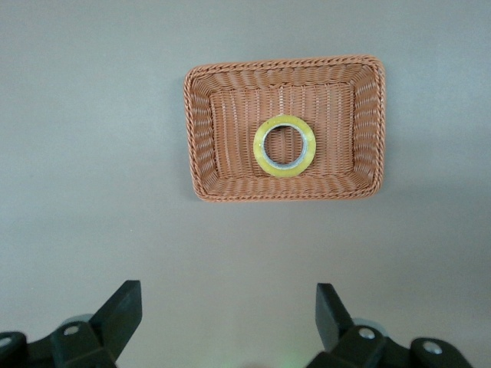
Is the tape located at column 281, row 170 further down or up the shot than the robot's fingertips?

up

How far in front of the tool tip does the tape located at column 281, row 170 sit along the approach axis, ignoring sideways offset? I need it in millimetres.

389 millimetres

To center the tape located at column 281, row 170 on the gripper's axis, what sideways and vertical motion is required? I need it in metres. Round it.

0.07 metres to the right and 0.06 metres up

